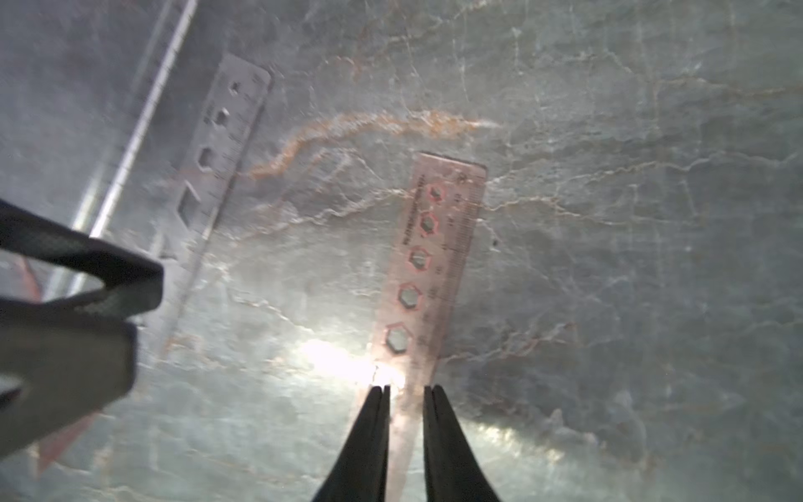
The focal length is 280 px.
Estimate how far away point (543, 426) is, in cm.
11.4
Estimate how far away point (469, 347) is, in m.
0.120
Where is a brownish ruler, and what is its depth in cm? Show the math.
Location: (447, 187)
Edge pixels: (377, 319), (444, 336)
Apparent size = √((444 − 377)² + (336 − 319)²) = 69 px
Actual size ≈ 3.1 cm
Depth = focal length × actual size / apparent size = 280 × 3.1 / 69 = 12.6 cm
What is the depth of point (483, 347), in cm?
11.9
